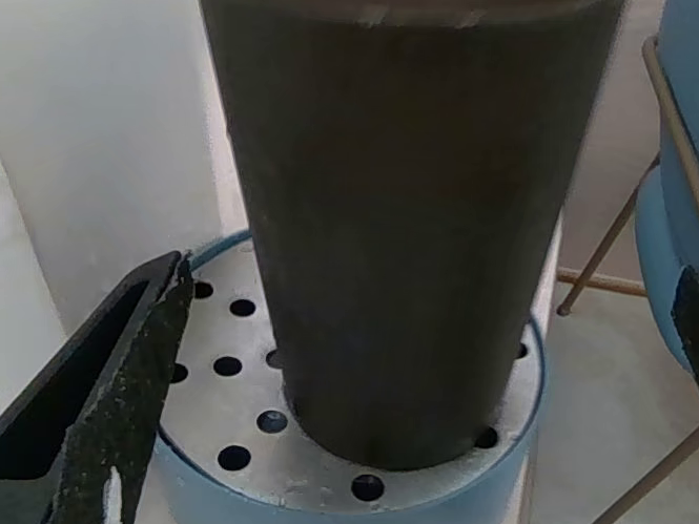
From the viewpoint of this photo, point (390, 301) is 14.7 cm away.
The cup seen at (402, 210) is at a depth of 13.1 cm.
The 3D distance between point (390, 301) and the cup seen at (402, 210) comes to 2.5 cm.
